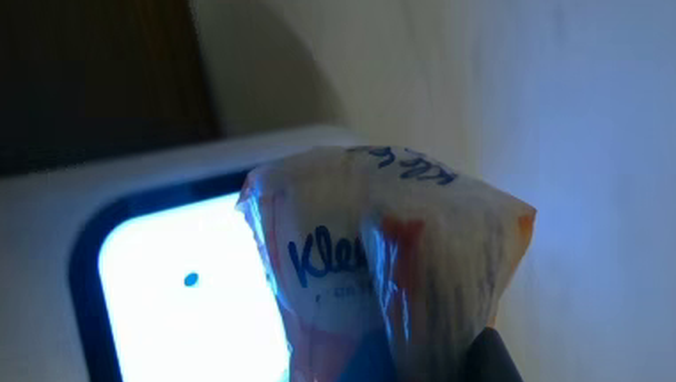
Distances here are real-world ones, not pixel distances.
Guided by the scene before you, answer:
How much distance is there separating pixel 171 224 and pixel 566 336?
137 millimetres

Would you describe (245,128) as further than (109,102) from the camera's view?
Yes

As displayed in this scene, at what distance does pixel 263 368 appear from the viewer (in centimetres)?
16.5

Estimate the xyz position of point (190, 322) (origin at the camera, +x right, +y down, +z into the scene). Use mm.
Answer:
(-35, 32, 150)

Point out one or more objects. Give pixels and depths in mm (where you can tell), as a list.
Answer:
- lit scanner (178, 313): 148 mm
- tissue pack (382, 251)

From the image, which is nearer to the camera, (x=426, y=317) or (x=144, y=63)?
(x=426, y=317)

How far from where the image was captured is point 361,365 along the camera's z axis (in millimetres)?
81

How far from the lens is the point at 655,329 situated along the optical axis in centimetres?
17.9

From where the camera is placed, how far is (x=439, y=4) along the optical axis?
0.182m

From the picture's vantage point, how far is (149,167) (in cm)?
14.5

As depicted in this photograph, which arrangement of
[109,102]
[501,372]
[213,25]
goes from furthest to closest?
1. [213,25]
2. [109,102]
3. [501,372]

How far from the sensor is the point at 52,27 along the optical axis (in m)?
0.198

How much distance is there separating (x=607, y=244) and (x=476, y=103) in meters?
0.063

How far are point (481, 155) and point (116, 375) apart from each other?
0.403ft

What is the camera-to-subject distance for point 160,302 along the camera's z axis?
0.474 ft

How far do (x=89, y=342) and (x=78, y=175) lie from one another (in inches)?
1.42

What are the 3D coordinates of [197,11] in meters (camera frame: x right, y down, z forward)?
(-0.056, -0.073, 0.237)

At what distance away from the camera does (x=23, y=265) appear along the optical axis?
0.127 m
